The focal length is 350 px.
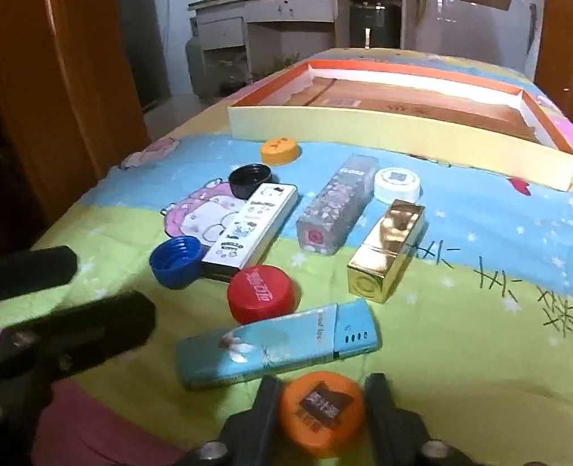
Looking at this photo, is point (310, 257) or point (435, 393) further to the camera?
point (310, 257)

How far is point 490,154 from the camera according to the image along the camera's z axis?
0.23 m

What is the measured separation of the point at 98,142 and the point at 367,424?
335mm

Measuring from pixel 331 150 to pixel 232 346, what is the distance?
190 mm

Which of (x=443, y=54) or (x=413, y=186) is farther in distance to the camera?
(x=443, y=54)

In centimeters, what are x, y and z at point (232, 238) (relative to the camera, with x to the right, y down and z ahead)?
(-2.9, 0.3, 18.4)

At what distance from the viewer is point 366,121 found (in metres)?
0.26

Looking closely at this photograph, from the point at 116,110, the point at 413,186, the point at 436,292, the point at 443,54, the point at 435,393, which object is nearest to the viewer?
the point at 435,393

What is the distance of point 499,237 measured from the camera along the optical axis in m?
0.17

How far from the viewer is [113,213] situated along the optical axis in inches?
9.51

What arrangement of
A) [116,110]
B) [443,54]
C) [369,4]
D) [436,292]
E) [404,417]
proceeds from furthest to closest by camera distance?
[443,54], [369,4], [116,110], [436,292], [404,417]

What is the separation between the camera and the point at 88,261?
0.659 feet

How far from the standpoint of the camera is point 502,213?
19.2cm

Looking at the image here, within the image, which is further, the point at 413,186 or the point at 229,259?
the point at 413,186

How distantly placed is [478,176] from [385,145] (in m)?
0.08

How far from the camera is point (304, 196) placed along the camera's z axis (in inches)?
8.85

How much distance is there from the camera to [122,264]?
194 millimetres

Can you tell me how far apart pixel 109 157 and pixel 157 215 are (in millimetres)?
141

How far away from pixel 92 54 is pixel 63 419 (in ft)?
1.00

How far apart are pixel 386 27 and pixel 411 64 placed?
1140 mm

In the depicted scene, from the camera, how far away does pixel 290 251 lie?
0.18 meters

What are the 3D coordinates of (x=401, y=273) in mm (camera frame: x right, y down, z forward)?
(56, 19, 161)

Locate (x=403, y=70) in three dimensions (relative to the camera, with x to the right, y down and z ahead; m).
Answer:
(0.148, -0.227, 0.411)
